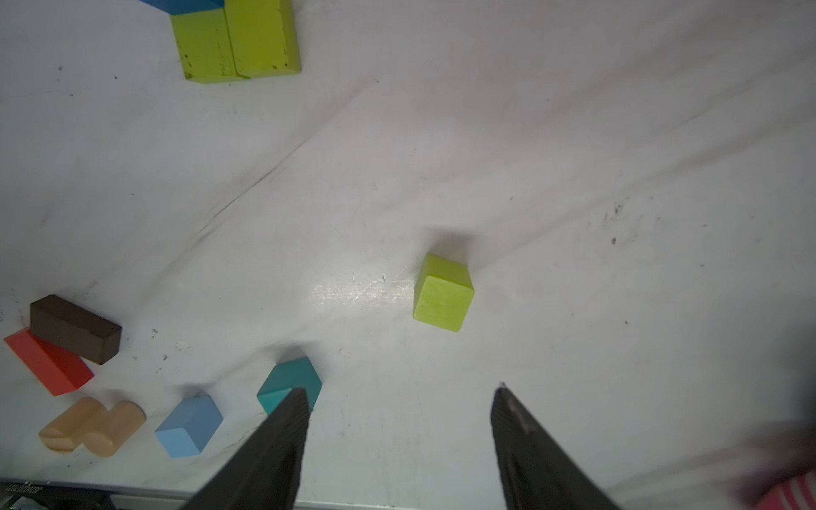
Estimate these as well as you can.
(1) For someone facing the camera, would it be right to tell them the lime-green cube seen at (443, 291) is on their left compared to the small blue wooden cube seen at (185, 431)?
Solution: yes
(2) Should an alarm that triggers when the small blue wooden cube seen at (185, 431) is left of the gripper in the camera view stay silent?
Solution: no
(3) A bar sliding in from the left side of the image would reach which one last, the lime-green cube seen at (443, 291) or the green cube seen at (259, 20)?
Solution: the lime-green cube
(4) A robot must accept the correct claim about distance to the camera. Which does it accept: the green cube seen at (259, 20) is nearer or the small blue wooden cube seen at (185, 431) is nearer?
Solution: the green cube is nearer
(5) Applying a synthetic depth-of-field filter focused right near the lens, which would lose more detail, the green cube seen at (259, 20) or the small blue wooden cube seen at (185, 431)?
Solution: the small blue wooden cube
